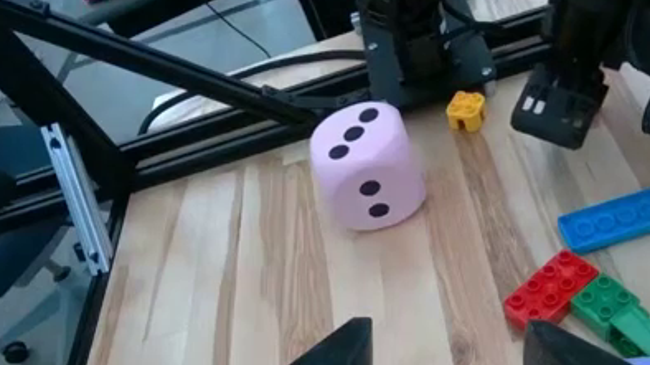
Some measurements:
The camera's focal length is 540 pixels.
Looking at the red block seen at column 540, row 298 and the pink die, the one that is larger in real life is the pink die.
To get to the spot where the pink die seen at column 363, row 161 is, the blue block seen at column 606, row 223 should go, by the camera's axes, 18.2cm to the left, 4.9cm up and 1.2cm forward.
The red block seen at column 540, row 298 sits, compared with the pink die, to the right in the photo.
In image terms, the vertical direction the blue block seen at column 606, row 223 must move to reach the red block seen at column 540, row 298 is down.
